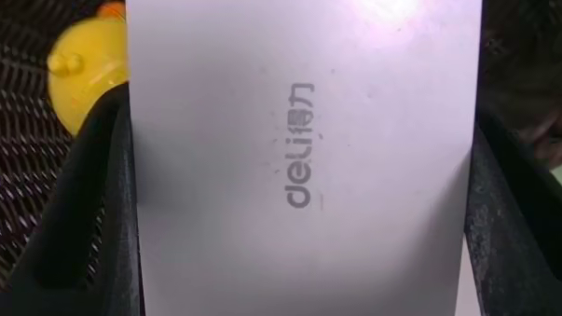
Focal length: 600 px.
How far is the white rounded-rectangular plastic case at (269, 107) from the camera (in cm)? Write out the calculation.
True size ~ 6.6 cm
Edges: (131, 107), (473, 107)
Apparent size = 473 - 131 = 342 px
Depth = focal length * true size / apparent size = 600 * 6.6 / 342 = 11.6 cm
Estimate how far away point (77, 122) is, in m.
0.221
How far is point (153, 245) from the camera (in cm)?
12.6
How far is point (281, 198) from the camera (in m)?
0.121
